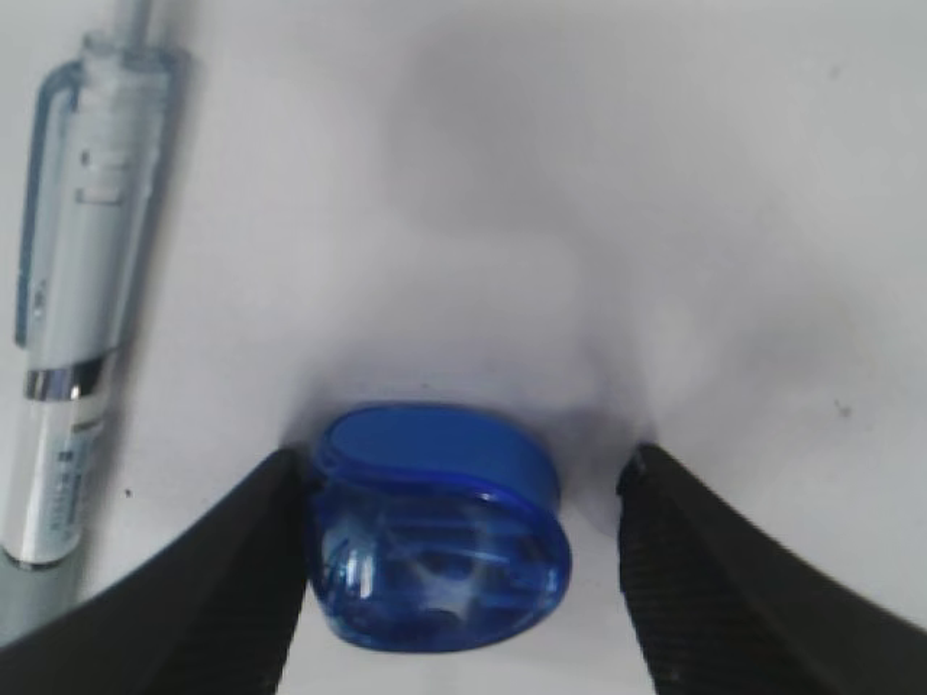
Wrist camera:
Gripper-frame vertical error to the pen located at (73, 333)? In millimeters, please. Leave out the unit. Use signs: + is down.
-31
In this wrist-cam shot, is the pen located at (73, 333) on the left or the right side of the fingers?
left
What is the current distance between the fingertips and the blue pencil sharpener located at (436, 529)? In millimeters, please. Leave out the unit.
22
